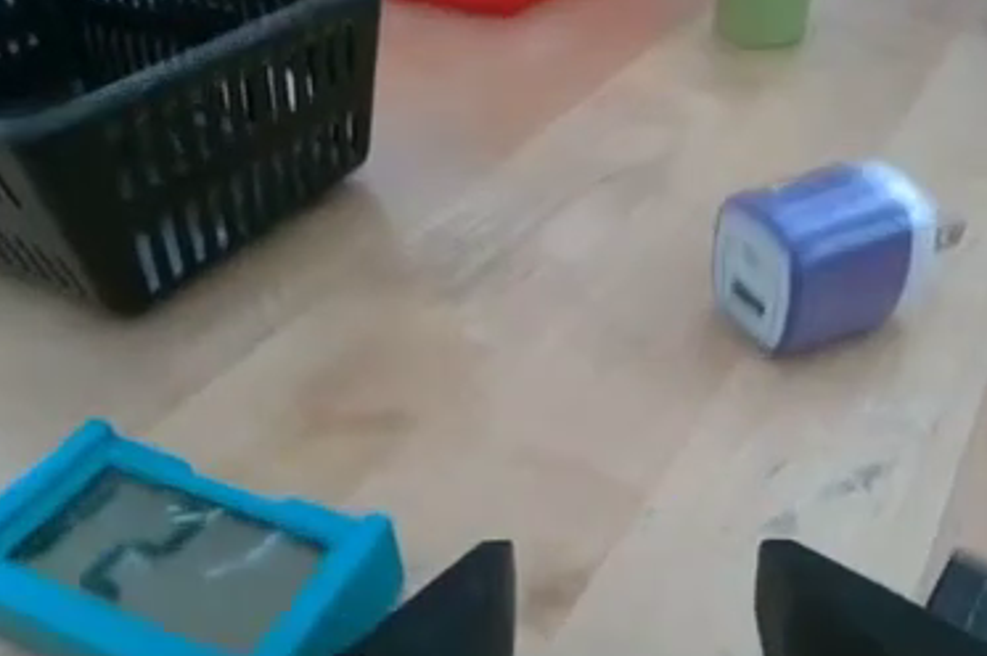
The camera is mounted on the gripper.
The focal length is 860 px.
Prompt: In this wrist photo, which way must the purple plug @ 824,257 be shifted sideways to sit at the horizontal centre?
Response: Left.

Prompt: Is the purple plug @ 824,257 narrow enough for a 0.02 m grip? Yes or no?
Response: No.

